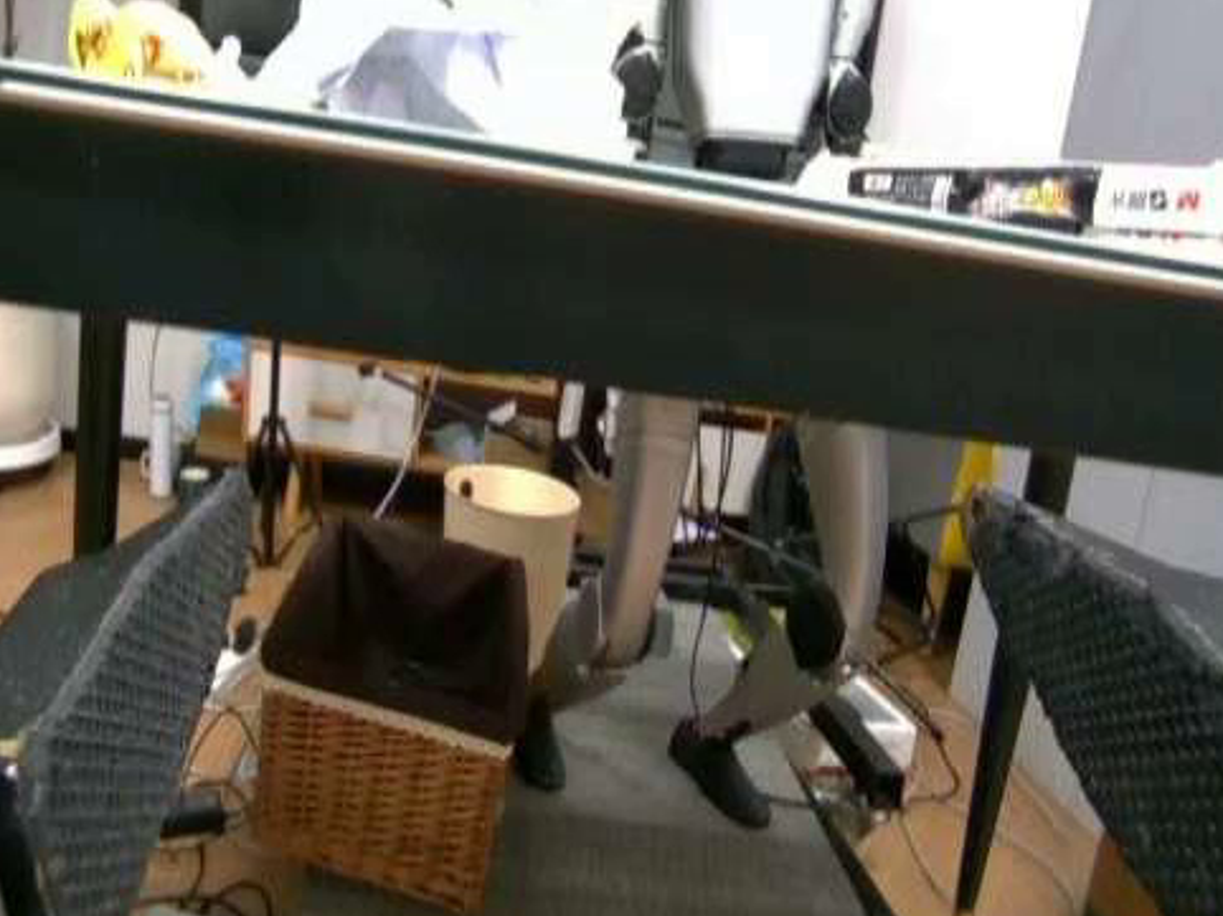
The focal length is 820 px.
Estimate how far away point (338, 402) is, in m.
2.330
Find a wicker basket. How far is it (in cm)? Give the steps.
Pixel: (381, 798)
Edge pixels: (262, 761), (493, 831)
Size in pixels = sqrt((493 - 262)**2 + (831 - 761)**2) = 241 px
Real size ~ 29.0 cm
Depth = focal length * real size / size in pixels = 820 * 29.0 / 241 = 98.7 cm
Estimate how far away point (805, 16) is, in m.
1.043
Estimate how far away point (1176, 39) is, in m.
1.539
